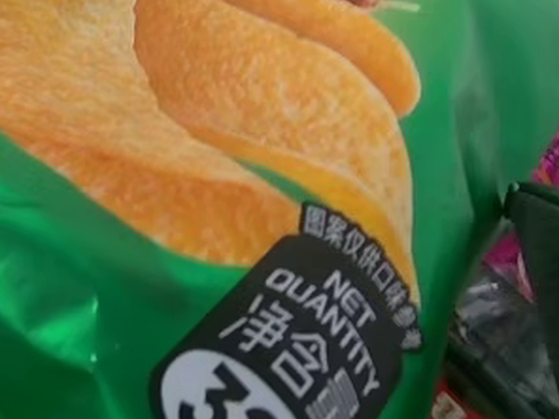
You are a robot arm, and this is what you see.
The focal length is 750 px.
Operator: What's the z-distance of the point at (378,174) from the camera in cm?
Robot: 7.9 centimetres
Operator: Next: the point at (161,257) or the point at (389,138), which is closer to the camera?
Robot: The point at (161,257)
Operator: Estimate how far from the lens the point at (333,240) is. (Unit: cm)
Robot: 7.1 centimetres
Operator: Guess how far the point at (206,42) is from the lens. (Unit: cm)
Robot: 7.7 centimetres
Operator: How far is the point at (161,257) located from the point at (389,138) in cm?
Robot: 3.3 centimetres
